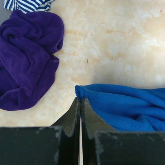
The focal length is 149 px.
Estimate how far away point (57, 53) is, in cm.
35.4
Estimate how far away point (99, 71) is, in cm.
32.9
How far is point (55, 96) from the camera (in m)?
0.347
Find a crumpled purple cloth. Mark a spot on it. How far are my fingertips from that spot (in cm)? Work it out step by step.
Where the fingertips would meet: pixel (81, 102), depth ~ 14.9 cm
Crumpled purple cloth: pixel (22, 61), depth ~ 31.8 cm
Ahead = object depth - fingertip depth = 31.8 - 14.9 = 16.9 cm
Right of the fingertips ~ -12.6 cm
Down from the fingertips ~ -6.3 cm
Total distance = sqrt(ahead**2 + right**2 + down**2) = sqrt(16.9**2 + (-12.6)**2 + (-6.3)**2) = 22.0 cm
